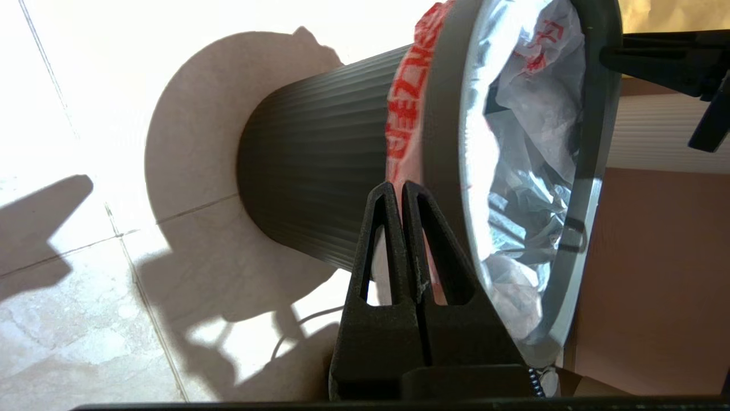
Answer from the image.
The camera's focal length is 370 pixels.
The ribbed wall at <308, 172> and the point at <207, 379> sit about 0.267 m from each other.
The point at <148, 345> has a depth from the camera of 0.353 m.
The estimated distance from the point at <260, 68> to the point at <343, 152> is 0.192 m.
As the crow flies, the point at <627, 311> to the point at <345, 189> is 1.115 m.
